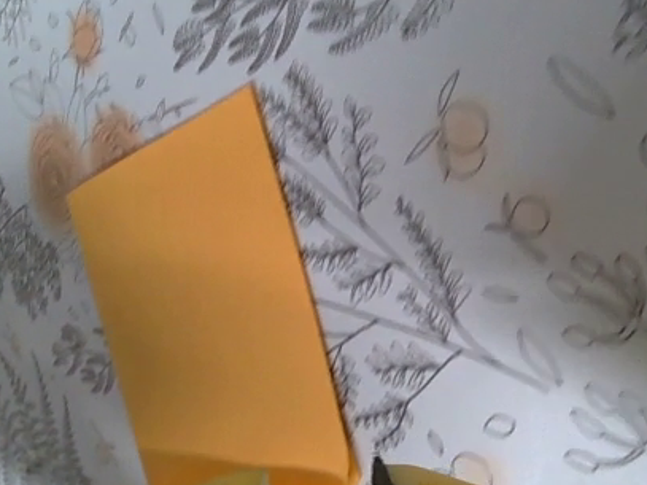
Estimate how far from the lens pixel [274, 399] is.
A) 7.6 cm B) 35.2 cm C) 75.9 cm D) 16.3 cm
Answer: D)
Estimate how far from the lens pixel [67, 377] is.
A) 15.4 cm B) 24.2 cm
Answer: B)
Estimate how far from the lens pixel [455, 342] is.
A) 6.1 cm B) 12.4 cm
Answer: B)
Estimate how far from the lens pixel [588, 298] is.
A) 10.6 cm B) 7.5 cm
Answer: A)
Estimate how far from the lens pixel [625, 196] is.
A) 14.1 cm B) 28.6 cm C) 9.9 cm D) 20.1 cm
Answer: C)
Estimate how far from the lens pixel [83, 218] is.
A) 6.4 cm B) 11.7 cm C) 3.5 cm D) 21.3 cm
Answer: D)
